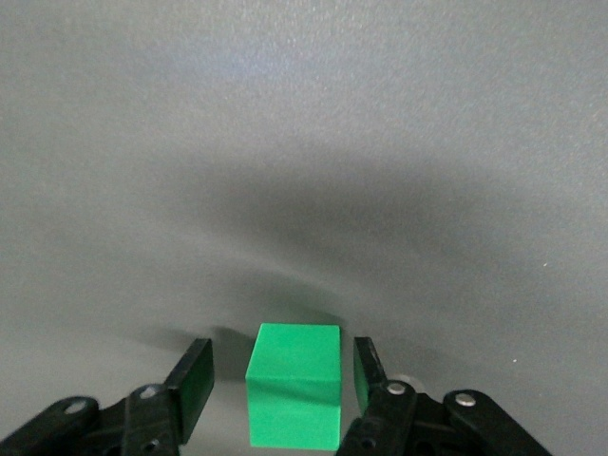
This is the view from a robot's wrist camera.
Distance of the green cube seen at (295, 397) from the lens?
~13 cm
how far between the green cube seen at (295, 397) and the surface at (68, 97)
~13 cm
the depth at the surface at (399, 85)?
~12 cm
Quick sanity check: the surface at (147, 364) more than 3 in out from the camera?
yes
